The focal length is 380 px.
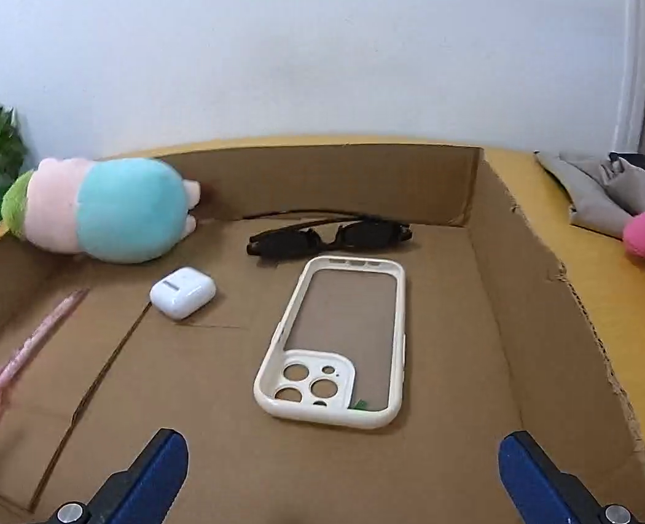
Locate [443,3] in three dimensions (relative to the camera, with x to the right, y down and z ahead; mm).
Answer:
(215, -505, 571)

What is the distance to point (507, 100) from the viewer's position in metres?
0.646

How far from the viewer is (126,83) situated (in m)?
0.748

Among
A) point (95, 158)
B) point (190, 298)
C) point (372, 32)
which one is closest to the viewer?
point (190, 298)

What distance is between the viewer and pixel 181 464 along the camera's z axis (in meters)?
0.093

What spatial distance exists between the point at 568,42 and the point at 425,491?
817 millimetres

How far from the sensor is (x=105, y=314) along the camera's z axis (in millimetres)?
254

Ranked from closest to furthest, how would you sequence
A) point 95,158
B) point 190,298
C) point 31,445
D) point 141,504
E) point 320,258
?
point 141,504
point 31,445
point 190,298
point 320,258
point 95,158

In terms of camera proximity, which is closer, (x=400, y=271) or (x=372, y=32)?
(x=400, y=271)

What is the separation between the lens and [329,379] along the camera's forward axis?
0.638 feet

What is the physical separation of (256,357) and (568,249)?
1.064 ft

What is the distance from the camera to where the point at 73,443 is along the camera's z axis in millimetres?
158

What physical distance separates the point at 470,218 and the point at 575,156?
17.72 inches

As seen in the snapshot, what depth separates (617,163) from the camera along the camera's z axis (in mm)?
469

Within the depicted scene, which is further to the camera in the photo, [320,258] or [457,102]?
[457,102]

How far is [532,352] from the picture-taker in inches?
6.44

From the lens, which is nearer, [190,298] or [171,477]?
[171,477]

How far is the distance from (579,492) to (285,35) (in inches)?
31.53

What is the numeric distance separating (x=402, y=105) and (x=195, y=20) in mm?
480

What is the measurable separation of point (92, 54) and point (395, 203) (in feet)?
2.895

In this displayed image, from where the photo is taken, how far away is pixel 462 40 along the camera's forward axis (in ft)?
1.977

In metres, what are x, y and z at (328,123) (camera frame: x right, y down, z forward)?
(0.010, -0.288, 0.747)

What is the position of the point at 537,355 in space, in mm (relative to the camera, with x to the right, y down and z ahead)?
(104, 43, 157)
